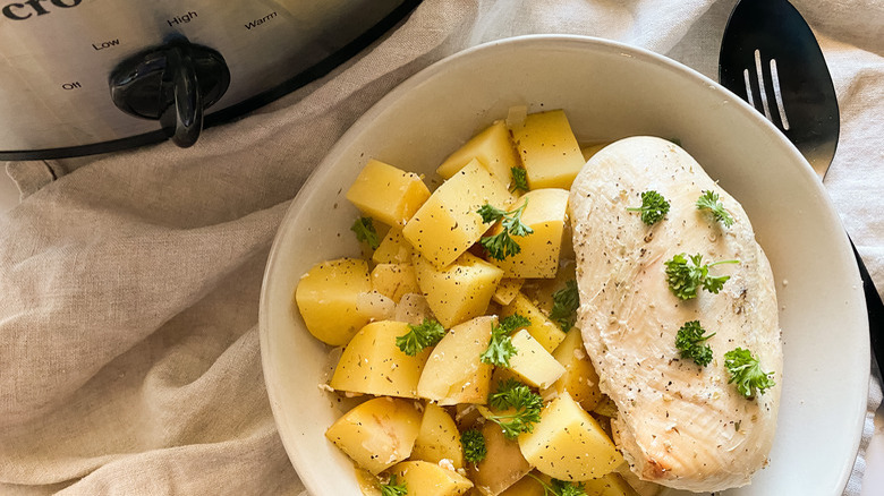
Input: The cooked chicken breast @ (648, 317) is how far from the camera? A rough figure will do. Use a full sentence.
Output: The z-distance from the camera to the cooked chicken breast @ (648, 317) is 549 millimetres.
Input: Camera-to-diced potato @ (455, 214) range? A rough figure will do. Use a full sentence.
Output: The z-distance from the camera to the diced potato @ (455, 214) is 576 millimetres.
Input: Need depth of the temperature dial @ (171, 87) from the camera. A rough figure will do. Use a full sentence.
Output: Along the camera's viewing axis, the temperature dial @ (171, 87) is 498 millimetres out.
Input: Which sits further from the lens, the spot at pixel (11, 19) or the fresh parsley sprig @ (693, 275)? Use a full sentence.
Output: Between the fresh parsley sprig @ (693, 275) and the spot at pixel (11, 19), the greater distance from the camera belongs to the fresh parsley sprig @ (693, 275).
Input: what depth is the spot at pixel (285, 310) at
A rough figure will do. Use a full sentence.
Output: The spot at pixel (285, 310) lies at roughly 587 millimetres from the camera.
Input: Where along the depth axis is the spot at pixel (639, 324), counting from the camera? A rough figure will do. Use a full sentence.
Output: The estimated depth of the spot at pixel (639, 324) from the camera is 552 millimetres.
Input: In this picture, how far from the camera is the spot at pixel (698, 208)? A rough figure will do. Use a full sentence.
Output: Looking through the camera, the spot at pixel (698, 208) is about 553 millimetres away.
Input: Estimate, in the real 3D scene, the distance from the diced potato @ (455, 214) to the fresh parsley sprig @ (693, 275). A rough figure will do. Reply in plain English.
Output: Straight-line distance, the diced potato @ (455, 214) to the fresh parsley sprig @ (693, 275): 112 millimetres.
